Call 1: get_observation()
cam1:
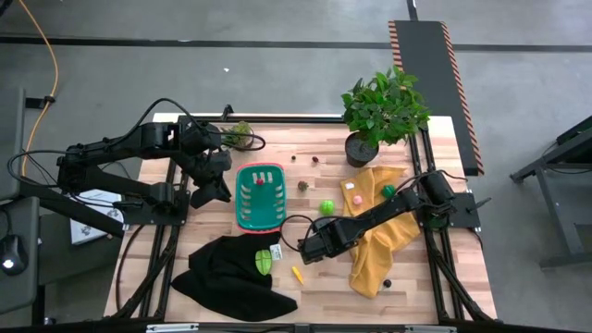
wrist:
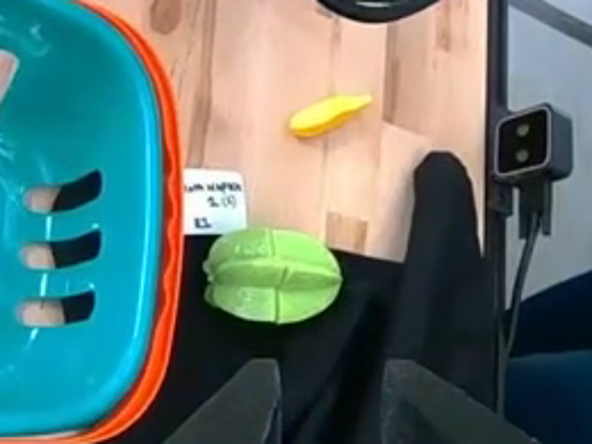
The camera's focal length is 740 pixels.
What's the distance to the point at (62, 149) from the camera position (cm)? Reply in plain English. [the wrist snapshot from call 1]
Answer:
I'd estimate 34.0 centimeters.
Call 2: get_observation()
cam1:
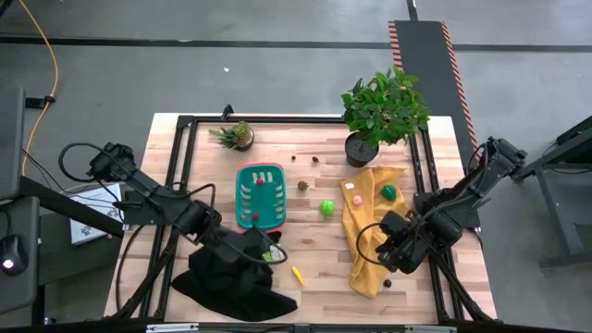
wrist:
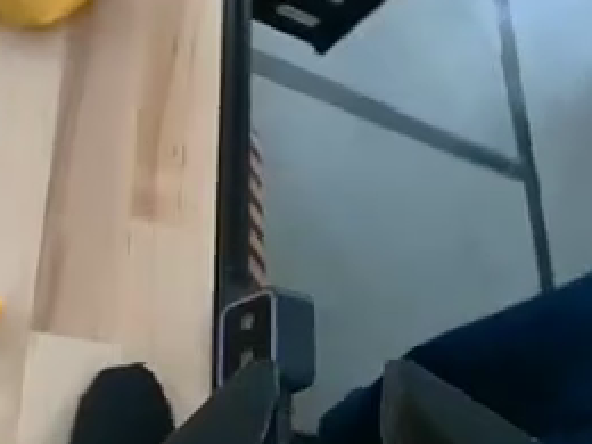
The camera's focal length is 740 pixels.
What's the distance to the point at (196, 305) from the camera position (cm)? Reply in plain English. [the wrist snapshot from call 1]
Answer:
Approximately 38.1 centimeters.
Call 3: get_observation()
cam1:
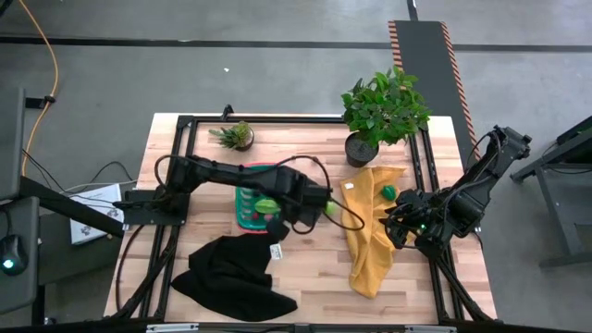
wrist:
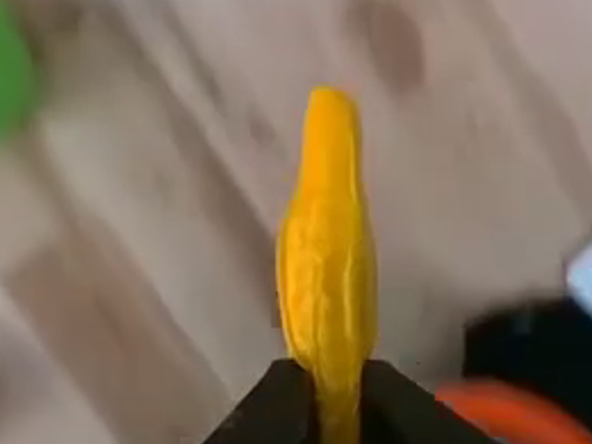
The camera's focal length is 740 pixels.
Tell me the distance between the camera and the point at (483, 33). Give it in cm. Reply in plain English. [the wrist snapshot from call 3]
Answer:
Approximately 23.4 centimeters.
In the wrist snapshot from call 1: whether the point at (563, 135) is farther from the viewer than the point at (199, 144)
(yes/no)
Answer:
yes
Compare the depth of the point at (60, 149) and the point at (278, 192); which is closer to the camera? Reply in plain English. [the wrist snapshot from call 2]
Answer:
The point at (60, 149) is in front.
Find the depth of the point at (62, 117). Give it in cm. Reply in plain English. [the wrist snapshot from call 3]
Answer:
Roughly 24.0 centimeters.
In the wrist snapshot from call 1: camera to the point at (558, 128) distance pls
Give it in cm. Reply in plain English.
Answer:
Approximately 50.7 centimeters.
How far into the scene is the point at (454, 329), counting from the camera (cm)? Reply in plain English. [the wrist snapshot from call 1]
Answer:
Approximately 45.8 centimeters.
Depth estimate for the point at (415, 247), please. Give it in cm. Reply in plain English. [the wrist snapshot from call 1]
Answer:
About 45.2 centimeters from the camera.
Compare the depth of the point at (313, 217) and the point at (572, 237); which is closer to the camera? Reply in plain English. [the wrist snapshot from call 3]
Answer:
The point at (313, 217) is in front.
